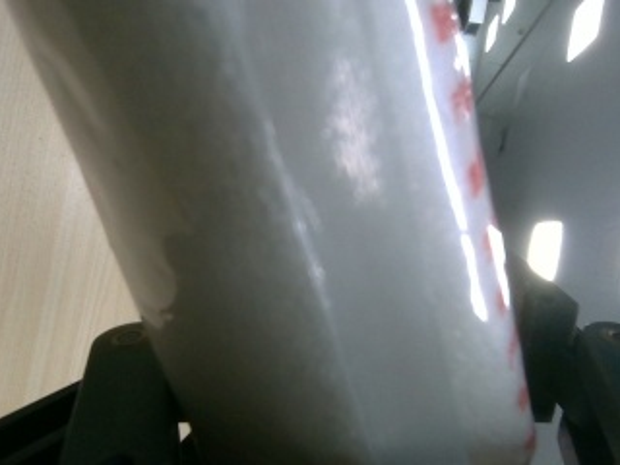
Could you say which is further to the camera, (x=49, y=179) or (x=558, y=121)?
(x=558, y=121)

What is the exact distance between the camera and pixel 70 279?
0.23 m

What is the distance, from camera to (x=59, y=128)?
0.20 m

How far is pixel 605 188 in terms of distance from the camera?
2.19m

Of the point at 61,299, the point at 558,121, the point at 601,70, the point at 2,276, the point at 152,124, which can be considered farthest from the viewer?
the point at 558,121

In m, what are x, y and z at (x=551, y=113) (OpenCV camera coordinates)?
(1.445, -0.714, 2.511)

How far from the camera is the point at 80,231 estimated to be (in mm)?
233

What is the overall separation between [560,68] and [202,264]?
2941 millimetres

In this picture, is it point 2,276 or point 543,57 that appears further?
point 543,57

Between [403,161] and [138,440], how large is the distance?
0.166 feet

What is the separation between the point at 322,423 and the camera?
0.198ft

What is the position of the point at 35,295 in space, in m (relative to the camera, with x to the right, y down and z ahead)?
(-0.138, 0.032, 0.210)

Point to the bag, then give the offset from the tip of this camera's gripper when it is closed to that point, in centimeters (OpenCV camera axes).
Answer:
[287,194], offset (-1.1, -1.3, -6.1)

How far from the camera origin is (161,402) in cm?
6.2

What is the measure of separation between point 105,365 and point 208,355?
0.86 inches

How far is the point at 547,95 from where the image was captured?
254.4cm

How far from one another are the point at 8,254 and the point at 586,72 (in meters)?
2.79

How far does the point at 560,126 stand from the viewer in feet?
8.03
